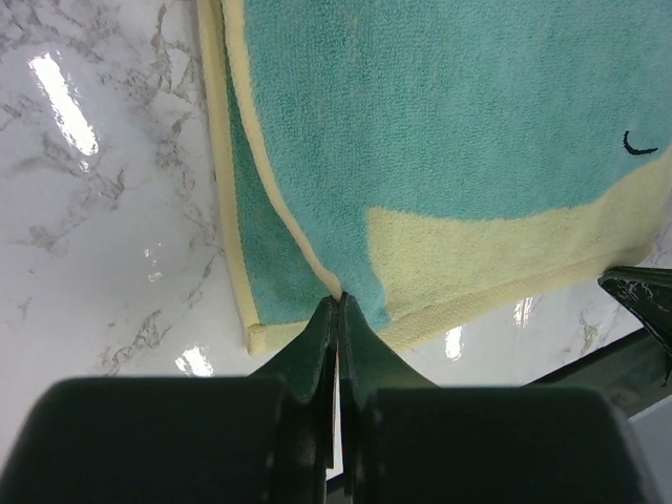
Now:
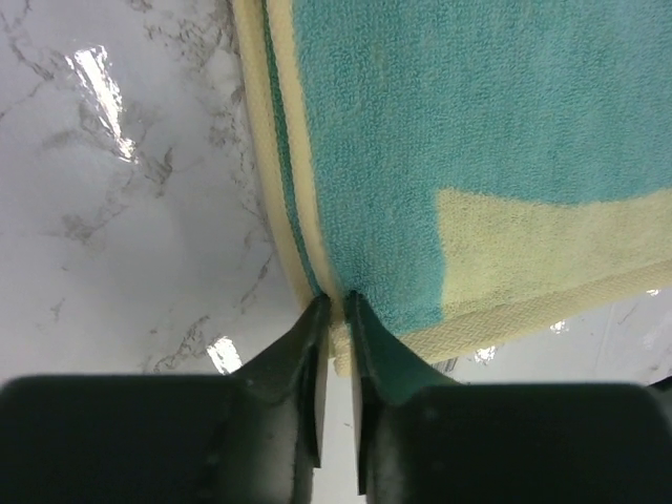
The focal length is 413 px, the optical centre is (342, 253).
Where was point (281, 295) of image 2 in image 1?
[224, 291]
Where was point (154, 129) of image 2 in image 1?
[108, 155]
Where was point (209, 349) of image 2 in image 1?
[162, 339]
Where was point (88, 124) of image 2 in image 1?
[51, 152]
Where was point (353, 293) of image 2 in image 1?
moved
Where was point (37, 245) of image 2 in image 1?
[6, 252]
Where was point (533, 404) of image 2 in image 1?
on the gripper
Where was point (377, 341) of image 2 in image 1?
on the gripper
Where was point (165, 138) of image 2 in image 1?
[117, 161]
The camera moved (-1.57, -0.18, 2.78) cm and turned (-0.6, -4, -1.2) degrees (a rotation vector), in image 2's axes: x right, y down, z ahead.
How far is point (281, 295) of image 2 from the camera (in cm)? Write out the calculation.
Same point in image 1: (224, 291)
Lens distortion: small
Corrected for the turn = (224, 291) rotated by (0.6, 4, 1.2) degrees = (254, 284)
Disparity in x = 254 - 281 = -27 px
Pixels from centre = 254 - 342 = -88 px
Depth = (focal length * move right - pixels from centre * move ahead) / disparity = (413 * (-1.57) - (-88) * 2.78) / (-27) = (-648.41 - (-244.64)) / (-27) = -403.77 / (-27) = 15.0 cm
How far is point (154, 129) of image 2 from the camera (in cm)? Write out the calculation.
Same point in image 1: (108, 155)
Lens distortion: small
Corrected for the turn = (108, 155) rotated by (0.6, 4, 1.2) degrees = (146, 150)
Disparity in y = 150 - 129 = 21 px
Pixels from centre = 150 - 253 = -103 px
Depth = (focal length * move down - pixels from centre * move ahead) / disparity = (413 * (-0.18) - (-103) * 2.78) / 21 = (-74.34 - (-286.34)) / 21 = 212 / 21 = 10.1 cm
